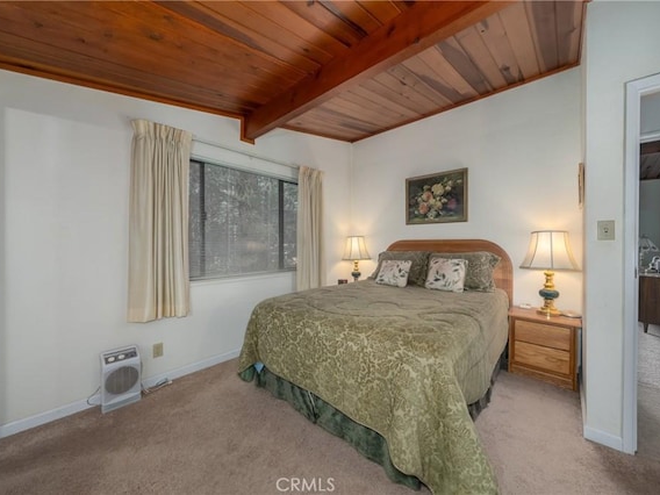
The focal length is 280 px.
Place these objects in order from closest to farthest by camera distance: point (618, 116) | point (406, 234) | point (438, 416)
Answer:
1. point (438, 416)
2. point (618, 116)
3. point (406, 234)

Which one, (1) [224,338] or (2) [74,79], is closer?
(2) [74,79]

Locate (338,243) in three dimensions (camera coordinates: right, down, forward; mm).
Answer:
(142, -56, 4029)

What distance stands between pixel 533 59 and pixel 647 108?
35.9 inches

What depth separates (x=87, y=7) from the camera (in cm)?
152

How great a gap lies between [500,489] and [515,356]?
4.37 ft

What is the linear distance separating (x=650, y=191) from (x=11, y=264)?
25.6 ft

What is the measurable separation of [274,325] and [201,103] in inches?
86.4

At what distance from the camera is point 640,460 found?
1409 mm

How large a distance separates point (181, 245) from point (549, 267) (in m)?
3.19

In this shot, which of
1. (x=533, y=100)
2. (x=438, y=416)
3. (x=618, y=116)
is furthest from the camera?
(x=533, y=100)

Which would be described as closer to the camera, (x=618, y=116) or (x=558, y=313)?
(x=618, y=116)

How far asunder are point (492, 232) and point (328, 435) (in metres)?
2.45

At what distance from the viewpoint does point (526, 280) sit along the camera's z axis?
2617mm

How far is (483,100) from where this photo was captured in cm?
287

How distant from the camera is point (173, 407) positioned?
6.83 ft

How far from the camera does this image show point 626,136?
146cm

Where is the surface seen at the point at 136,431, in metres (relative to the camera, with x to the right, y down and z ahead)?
(-1.23, 1.18, 1.82)

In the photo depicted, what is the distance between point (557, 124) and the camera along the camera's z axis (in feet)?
8.02

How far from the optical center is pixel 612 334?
1527 millimetres

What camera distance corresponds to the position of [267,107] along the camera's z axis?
273cm

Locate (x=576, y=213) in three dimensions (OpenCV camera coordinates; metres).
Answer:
(2.17, -0.30, 2.33)

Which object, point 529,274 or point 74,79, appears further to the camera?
point 529,274
